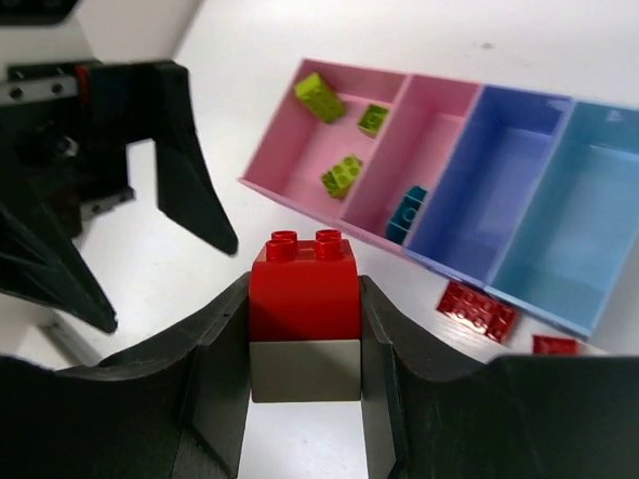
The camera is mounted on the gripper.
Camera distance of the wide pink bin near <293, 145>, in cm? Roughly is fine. 53
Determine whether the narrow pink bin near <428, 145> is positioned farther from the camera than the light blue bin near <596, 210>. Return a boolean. True
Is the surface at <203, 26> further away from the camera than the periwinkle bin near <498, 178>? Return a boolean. True
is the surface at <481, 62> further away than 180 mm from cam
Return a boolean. True
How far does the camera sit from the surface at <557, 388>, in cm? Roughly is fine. 3
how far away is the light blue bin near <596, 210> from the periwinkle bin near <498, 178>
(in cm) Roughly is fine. 9
